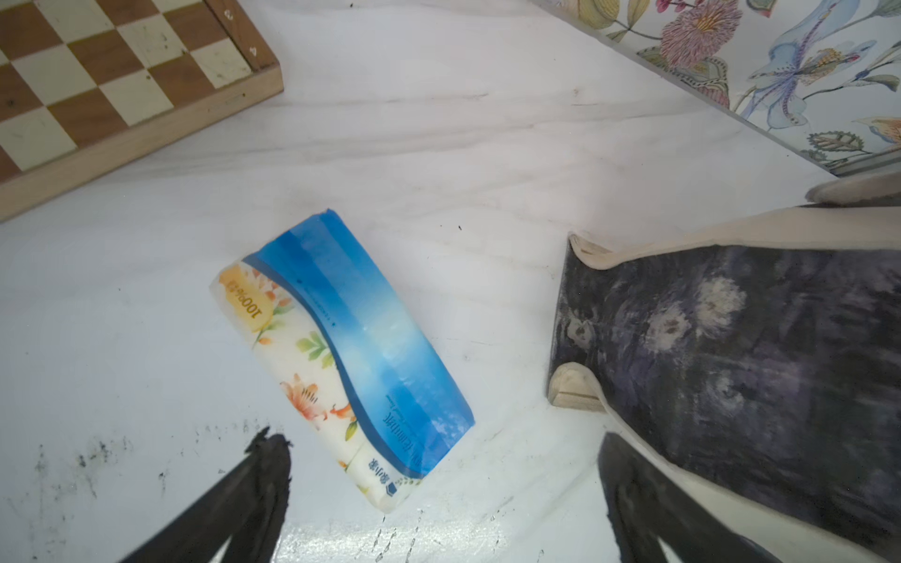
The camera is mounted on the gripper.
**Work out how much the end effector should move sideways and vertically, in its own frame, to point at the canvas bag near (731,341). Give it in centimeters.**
right by 16.8, down by 2.9

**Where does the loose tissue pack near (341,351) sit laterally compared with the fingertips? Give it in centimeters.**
left by 5.1

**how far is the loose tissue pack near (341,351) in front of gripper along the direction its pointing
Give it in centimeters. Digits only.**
5.9

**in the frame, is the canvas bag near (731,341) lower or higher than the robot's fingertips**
higher

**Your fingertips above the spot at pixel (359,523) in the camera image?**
yes

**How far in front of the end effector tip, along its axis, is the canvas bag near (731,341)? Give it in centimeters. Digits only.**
8.7

